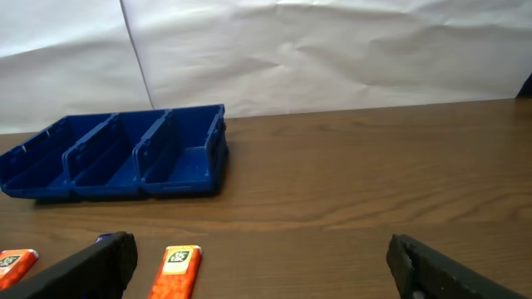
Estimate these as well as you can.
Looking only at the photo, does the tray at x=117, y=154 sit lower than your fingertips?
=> no
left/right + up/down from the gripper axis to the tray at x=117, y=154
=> left by 25.9 centimeters, down by 15.0 centimeters
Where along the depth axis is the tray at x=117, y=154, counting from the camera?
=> roughly 46.5 centimeters
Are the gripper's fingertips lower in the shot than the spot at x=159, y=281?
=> no
